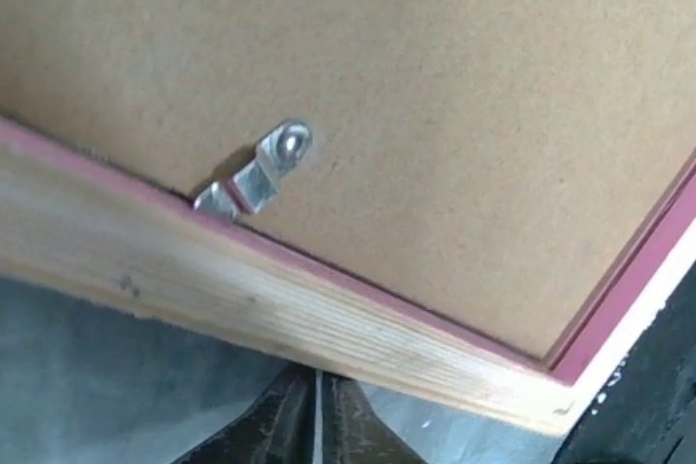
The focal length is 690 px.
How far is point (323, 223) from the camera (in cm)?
12.6
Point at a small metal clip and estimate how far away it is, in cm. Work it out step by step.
Position in the image: (238, 195)
Edge pixels: (217, 214), (310, 129)
Span in pixels = sqrt((310 - 217)**2 + (214 - 129)**2) = 126 px
Real span ~ 2.1 cm
Distance = focal length * real span / span in pixels = 690 * 2.1 / 126 = 11.5 cm
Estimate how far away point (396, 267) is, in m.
0.14
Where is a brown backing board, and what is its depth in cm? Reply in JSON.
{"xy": [502, 42], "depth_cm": 12.6}
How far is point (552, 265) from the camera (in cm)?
17.2
